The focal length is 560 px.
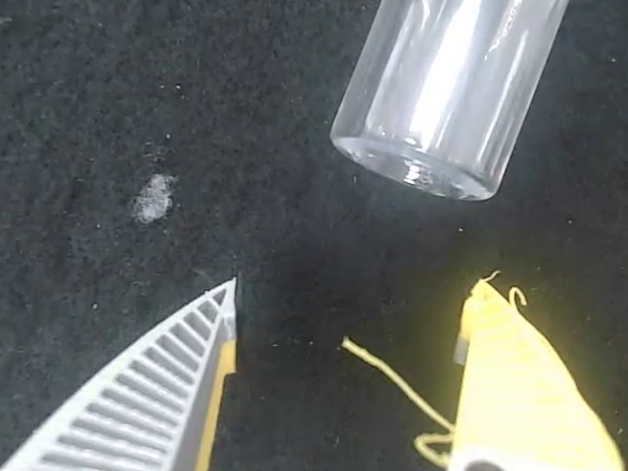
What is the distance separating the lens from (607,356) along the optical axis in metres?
0.170

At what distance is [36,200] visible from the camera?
14.4cm

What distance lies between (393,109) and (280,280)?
0.187 ft

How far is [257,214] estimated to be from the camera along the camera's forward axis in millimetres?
153

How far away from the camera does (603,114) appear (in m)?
0.169

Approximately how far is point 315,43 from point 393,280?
0.069 meters

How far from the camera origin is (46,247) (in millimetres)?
144

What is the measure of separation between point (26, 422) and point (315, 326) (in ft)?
0.257

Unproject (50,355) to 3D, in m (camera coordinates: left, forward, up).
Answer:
(0.068, 0.145, -0.031)

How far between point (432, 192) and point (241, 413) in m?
0.078

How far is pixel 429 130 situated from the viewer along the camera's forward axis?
0.400ft

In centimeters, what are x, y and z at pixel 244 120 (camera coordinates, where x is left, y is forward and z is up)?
(1.9, 15.2, 3.1)

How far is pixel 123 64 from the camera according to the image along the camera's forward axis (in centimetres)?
14.7

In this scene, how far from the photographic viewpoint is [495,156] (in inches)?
5.09

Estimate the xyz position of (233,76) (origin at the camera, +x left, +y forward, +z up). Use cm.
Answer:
(2.2, 15.1, 4.3)

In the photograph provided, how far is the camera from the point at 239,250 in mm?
152

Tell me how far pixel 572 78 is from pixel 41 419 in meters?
0.176

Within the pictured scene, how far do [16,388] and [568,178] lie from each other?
0.533ft
